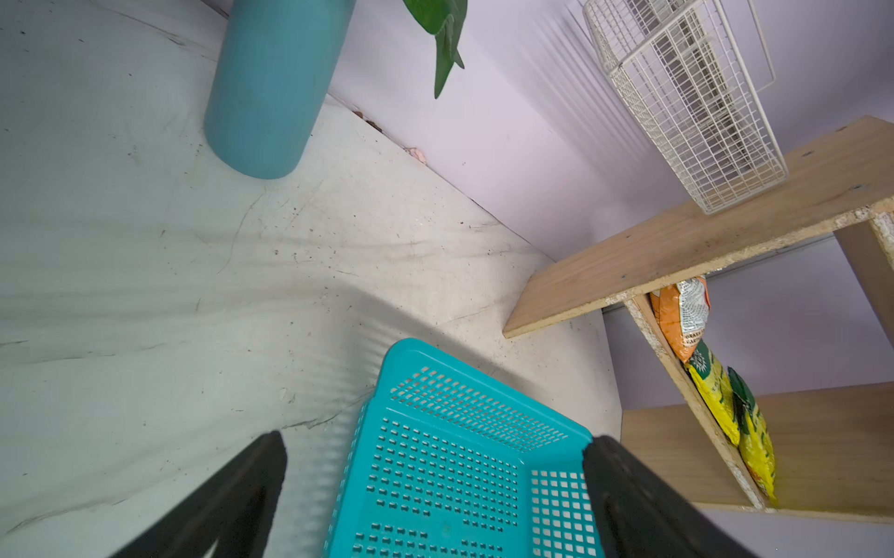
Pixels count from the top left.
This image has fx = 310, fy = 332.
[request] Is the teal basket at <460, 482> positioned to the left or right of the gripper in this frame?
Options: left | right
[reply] right
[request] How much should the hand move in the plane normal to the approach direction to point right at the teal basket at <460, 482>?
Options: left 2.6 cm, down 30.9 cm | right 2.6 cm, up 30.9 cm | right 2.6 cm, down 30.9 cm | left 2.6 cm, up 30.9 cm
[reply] right 2.6 cm, down 30.9 cm
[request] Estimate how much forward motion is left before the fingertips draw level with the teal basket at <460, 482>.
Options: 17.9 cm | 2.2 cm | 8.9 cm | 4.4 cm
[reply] 17.9 cm
